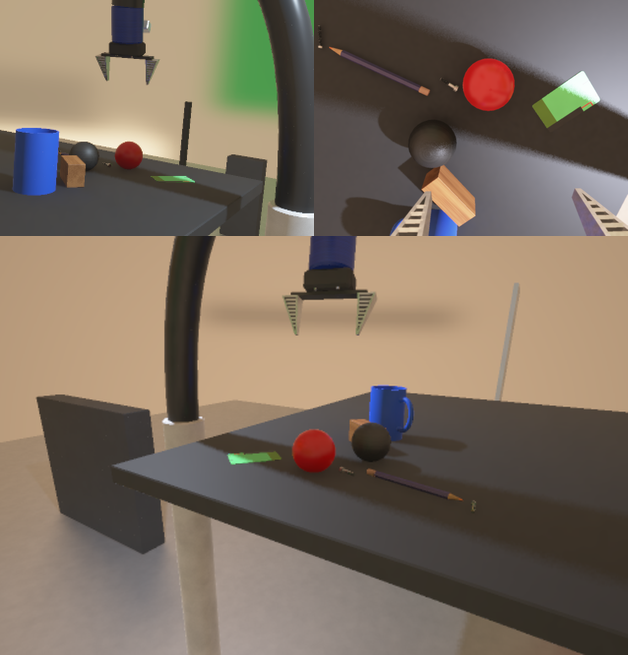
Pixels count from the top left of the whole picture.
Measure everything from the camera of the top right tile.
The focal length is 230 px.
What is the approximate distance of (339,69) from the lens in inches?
12.78

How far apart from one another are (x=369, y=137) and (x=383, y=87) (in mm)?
85

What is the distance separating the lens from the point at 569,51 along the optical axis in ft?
1.047

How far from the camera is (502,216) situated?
0.401 meters

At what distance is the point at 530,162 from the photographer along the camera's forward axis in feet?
1.214

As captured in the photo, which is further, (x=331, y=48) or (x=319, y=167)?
(x=319, y=167)

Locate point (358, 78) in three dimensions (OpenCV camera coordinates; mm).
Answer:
(-160, -57, 328)

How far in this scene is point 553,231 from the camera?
1.350 ft

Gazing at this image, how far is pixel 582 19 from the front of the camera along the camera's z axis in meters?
0.307

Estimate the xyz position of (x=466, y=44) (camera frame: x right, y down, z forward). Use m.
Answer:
(-0.006, -0.101, 0.315)

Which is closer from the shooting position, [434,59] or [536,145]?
[434,59]

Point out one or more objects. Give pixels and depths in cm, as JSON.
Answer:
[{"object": "ball", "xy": [488, 84], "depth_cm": 26.6}, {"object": "pencil", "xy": [381, 71], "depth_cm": 31.7}, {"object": "bolt", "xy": [450, 84], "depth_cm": 32.5}, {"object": "block", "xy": [450, 194], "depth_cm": 33.6}, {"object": "card", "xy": [566, 101], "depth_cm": 34.0}]

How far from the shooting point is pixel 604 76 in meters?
0.330

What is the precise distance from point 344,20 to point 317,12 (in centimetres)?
3.4

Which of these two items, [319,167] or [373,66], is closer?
[373,66]

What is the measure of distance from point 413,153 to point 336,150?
150 mm

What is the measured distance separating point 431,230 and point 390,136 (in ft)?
0.514

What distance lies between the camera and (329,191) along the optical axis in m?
0.384
